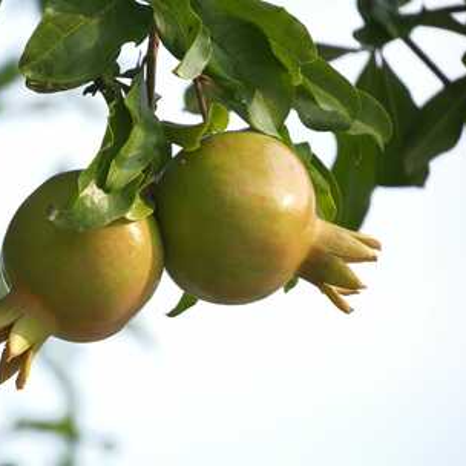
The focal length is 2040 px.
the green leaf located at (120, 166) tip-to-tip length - 2.5 inches
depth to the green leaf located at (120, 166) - 30.7 inches
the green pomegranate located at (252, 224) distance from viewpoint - 31.4 inches
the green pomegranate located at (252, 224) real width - 2.7 inches
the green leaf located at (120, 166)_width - 0.9 inches
